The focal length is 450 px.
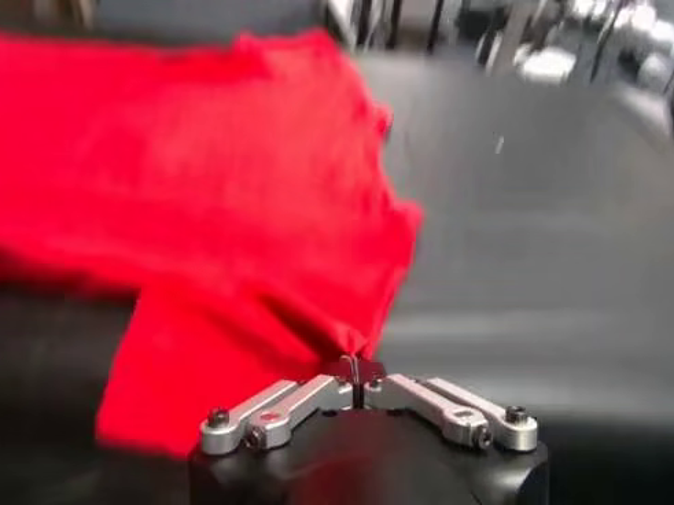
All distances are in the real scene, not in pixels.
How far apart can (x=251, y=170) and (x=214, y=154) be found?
4.3cm

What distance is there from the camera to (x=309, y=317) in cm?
28.9

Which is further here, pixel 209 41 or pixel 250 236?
pixel 209 41

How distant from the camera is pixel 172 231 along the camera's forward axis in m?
0.342

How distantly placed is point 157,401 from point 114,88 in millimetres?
393

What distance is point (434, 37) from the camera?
10.923 feet

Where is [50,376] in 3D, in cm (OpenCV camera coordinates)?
(-16.4, 7.1, 25.3)

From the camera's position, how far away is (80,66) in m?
0.527

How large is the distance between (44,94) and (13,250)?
10.26 inches

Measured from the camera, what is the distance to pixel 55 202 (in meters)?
0.346

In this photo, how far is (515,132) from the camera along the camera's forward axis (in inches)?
21.60

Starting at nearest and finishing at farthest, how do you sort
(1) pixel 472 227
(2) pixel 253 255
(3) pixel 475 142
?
(2) pixel 253 255, (1) pixel 472 227, (3) pixel 475 142

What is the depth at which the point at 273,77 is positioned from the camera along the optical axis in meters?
0.562

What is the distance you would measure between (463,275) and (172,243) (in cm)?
22.2

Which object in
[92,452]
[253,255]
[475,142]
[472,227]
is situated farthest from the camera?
[475,142]

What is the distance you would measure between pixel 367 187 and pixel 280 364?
201mm

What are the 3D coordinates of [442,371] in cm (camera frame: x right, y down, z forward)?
(6.7, 7.5, 28.4)

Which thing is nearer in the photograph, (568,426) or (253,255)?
(568,426)

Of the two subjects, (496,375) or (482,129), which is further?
(482,129)

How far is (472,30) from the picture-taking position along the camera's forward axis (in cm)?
360.7

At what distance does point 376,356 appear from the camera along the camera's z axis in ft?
0.943

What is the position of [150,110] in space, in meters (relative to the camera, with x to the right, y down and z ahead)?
(-0.196, -0.149, 0.472)

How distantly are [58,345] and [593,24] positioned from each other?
1.638 m
